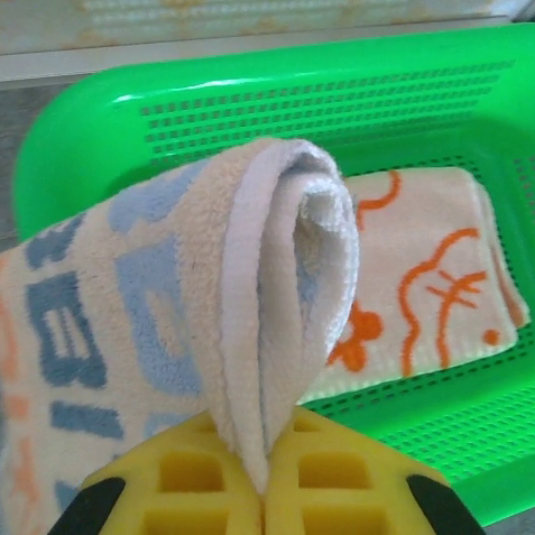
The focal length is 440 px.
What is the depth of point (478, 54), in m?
0.272
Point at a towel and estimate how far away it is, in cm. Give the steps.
Position in the image: (439, 304)
Endpoints: (372, 173), (419, 372)
Size in the image = √((419 - 372)² + (372 - 173)²) = 204 px
Real size ≈ 13.6 cm
Depth = focal length × real size / size in the image = 440 × 13.6 / 204 = 29.3 cm
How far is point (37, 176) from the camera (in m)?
0.212
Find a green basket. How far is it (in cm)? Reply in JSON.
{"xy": [510, 103], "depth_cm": 31.6}
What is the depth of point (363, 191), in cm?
29.6
